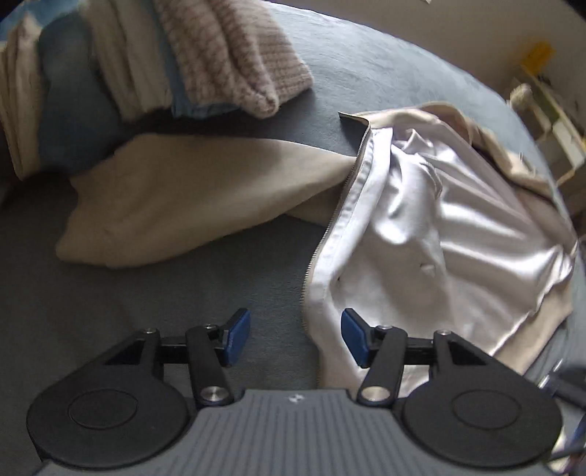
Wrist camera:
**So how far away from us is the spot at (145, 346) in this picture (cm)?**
roughly 8.0 cm

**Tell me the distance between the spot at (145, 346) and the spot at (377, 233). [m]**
roughly 0.237 m

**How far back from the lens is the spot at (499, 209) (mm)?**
roughly 370 mm

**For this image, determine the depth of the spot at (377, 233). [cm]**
roughly 26.9 cm

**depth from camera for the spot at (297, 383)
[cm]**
roughly 22.7 cm

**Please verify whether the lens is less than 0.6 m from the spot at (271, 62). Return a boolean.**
true

